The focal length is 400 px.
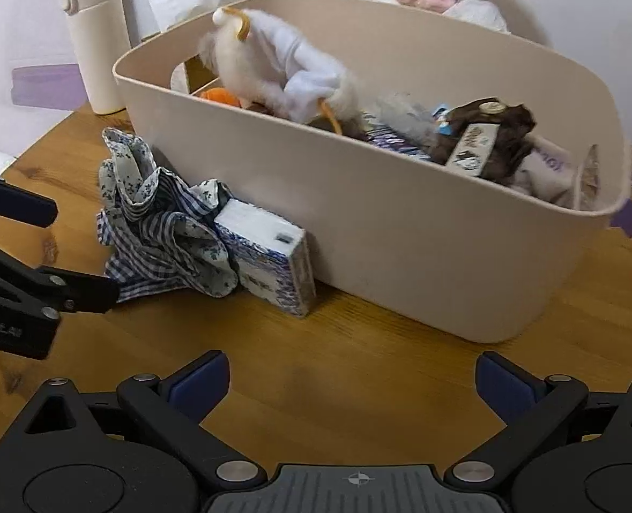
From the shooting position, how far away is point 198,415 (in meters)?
0.103

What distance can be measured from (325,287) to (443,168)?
127 mm

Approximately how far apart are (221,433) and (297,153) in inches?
5.54

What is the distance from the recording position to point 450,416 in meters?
0.186

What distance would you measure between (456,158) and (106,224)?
0.214 m

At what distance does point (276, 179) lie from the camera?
173 mm

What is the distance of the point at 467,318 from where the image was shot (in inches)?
7.37

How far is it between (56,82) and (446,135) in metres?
0.707

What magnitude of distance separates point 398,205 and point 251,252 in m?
0.074

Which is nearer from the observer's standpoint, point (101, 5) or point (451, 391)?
point (451, 391)

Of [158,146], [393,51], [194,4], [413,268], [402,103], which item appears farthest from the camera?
[194,4]

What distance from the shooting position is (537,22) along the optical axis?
329mm

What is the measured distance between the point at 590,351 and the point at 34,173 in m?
0.509

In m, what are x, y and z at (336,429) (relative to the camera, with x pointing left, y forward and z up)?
(-0.009, 0.186, -0.086)

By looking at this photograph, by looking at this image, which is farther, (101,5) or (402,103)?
(101,5)

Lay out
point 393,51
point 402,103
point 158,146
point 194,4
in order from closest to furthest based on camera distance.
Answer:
point 158,146, point 402,103, point 393,51, point 194,4

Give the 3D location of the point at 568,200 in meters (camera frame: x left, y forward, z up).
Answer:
(-0.157, 0.213, 0.037)

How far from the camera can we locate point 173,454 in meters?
0.065

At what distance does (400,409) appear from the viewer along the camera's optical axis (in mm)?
190

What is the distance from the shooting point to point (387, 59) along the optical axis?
0.306 m

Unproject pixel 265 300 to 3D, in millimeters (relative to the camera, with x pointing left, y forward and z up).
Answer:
(30, 234, -26)

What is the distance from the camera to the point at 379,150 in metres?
0.134

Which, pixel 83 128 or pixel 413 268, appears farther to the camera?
pixel 83 128
